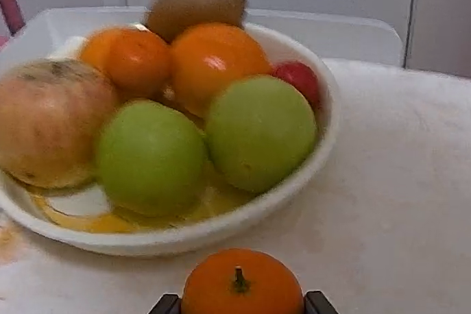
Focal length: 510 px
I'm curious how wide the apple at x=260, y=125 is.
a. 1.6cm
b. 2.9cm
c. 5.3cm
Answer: c. 5.3cm
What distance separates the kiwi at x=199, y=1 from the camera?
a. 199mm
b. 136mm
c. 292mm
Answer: c. 292mm
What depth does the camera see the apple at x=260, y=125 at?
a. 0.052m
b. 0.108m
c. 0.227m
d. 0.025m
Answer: c. 0.227m
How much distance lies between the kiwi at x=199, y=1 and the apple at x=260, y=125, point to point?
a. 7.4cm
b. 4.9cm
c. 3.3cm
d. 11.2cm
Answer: d. 11.2cm
